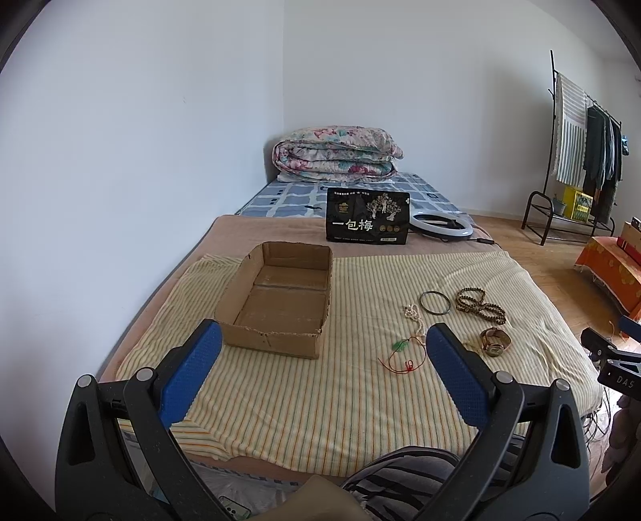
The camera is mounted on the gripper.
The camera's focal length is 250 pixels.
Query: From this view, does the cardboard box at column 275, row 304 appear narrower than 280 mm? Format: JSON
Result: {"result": true}
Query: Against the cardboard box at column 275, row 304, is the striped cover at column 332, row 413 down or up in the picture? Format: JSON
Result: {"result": "down"}
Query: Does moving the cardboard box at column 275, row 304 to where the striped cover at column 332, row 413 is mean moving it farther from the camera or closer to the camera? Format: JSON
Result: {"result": "closer"}
